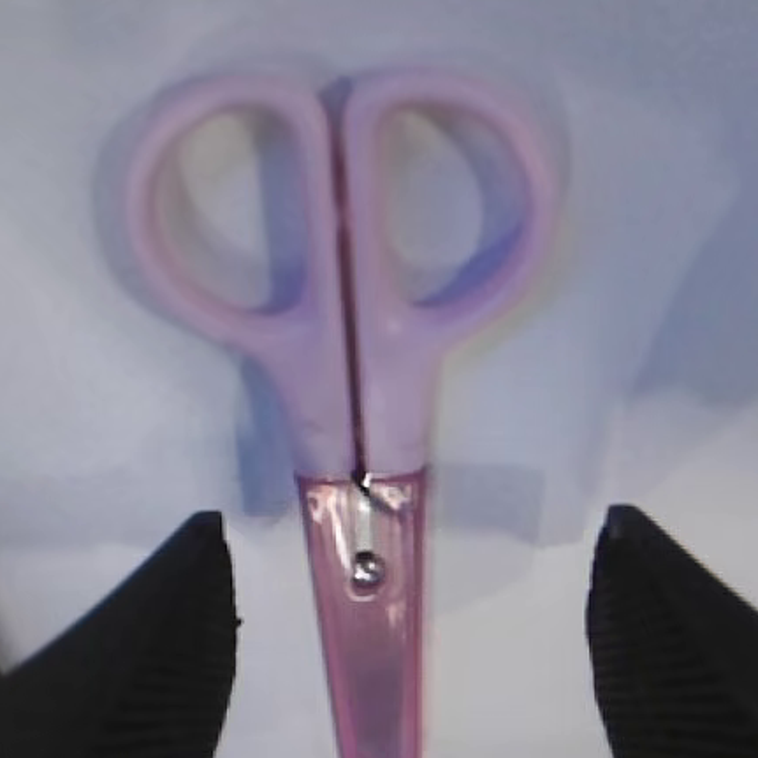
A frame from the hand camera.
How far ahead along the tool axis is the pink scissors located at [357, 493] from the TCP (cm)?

~0.6 cm

